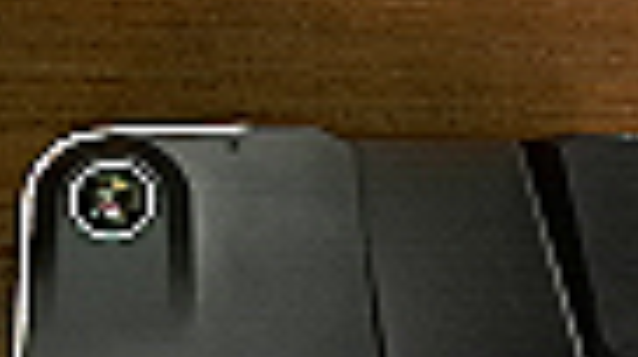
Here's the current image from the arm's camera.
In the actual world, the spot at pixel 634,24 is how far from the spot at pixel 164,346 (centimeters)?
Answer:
In the real scene, the spot at pixel 634,24 and the spot at pixel 164,346 are separated by 75.4 centimeters, point to point.
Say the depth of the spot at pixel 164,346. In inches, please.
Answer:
Relative to the camera, the spot at pixel 164,346 sits at a depth of 17.0 inches.
